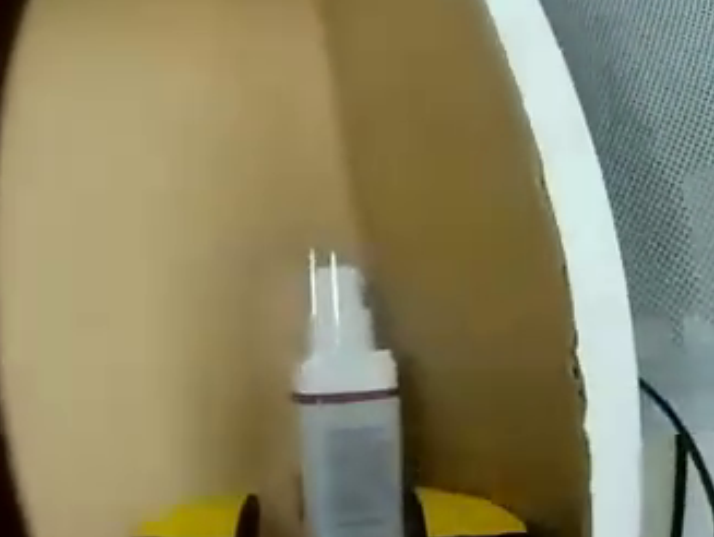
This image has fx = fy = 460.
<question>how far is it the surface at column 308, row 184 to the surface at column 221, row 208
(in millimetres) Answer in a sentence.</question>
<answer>The surface at column 221, row 208 lies at a distance from the surface at column 308, row 184 of about 30 millimetres.</answer>
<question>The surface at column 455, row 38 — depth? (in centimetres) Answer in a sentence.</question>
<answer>The surface at column 455, row 38 lies at roughly 8.9 centimetres from the camera.</answer>
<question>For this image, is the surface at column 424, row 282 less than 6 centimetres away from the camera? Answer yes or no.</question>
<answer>no</answer>
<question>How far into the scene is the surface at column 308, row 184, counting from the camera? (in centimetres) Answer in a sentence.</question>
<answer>The surface at column 308, row 184 lies at roughly 15.2 centimetres from the camera.</answer>
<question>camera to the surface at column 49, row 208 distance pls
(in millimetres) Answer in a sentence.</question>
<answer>The camera sees the surface at column 49, row 208 at a depth of 122 millimetres.</answer>
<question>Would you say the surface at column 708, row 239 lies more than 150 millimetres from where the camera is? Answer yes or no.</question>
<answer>yes</answer>
